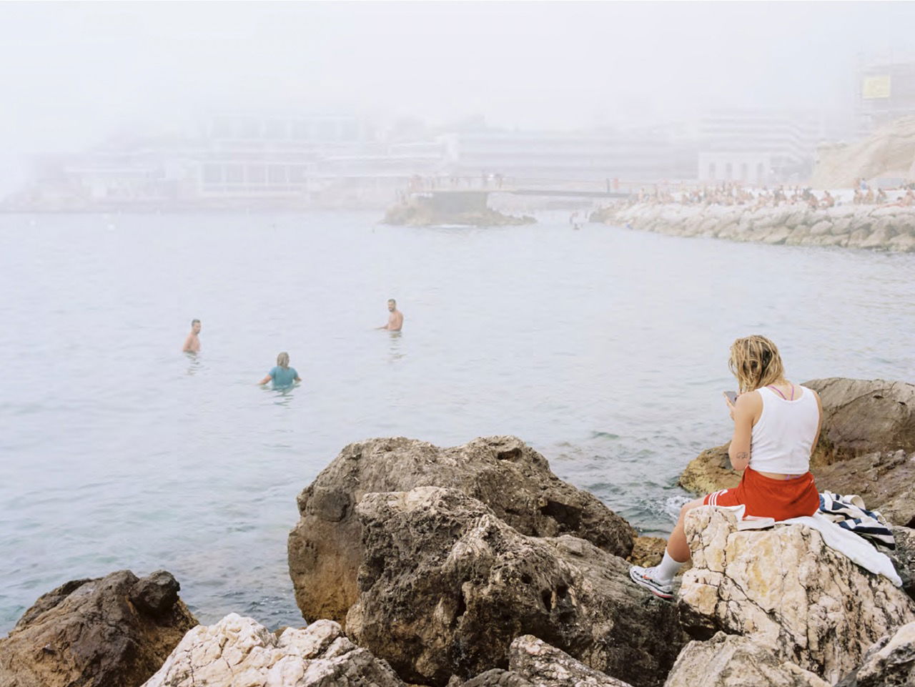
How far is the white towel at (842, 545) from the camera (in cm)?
304.7
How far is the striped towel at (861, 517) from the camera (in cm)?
325.0
